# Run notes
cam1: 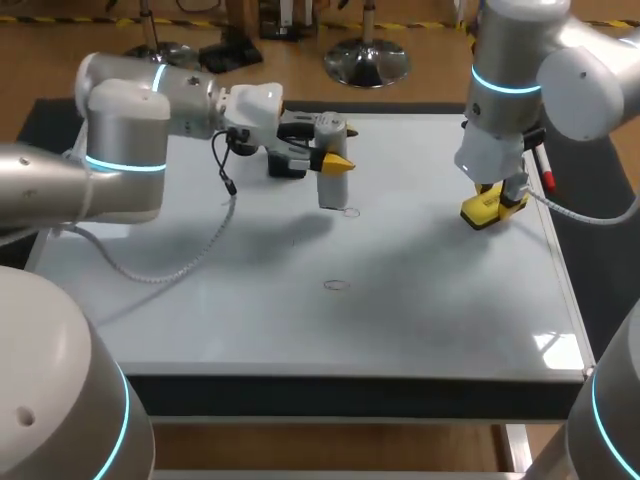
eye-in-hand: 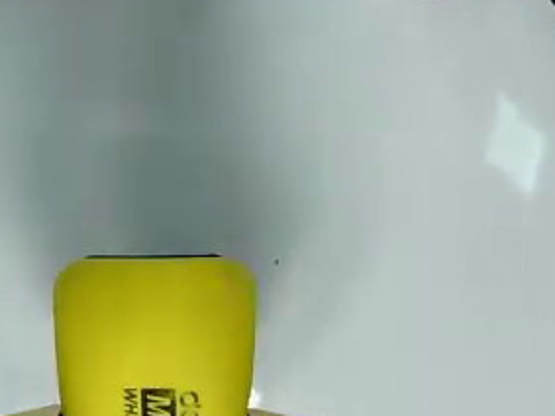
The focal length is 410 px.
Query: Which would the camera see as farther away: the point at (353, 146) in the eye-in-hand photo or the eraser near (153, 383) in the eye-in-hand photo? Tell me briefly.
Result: The point at (353, 146) in the eye-in-hand photo, by depth.
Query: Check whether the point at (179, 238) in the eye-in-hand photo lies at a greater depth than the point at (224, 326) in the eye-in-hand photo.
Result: Yes.
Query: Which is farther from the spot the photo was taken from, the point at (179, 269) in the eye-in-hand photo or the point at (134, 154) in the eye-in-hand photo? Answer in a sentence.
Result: The point at (134, 154) in the eye-in-hand photo is further away.
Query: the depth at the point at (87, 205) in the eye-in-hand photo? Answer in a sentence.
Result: The depth is 14.6 cm.
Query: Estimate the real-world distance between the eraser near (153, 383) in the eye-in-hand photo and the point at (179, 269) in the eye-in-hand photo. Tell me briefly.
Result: 2.6 cm or so.
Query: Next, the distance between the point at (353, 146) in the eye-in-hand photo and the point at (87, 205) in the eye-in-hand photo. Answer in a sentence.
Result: I get 11.2 cm.
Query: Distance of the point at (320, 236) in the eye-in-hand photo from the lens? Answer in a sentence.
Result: The depth is 16.9 cm.
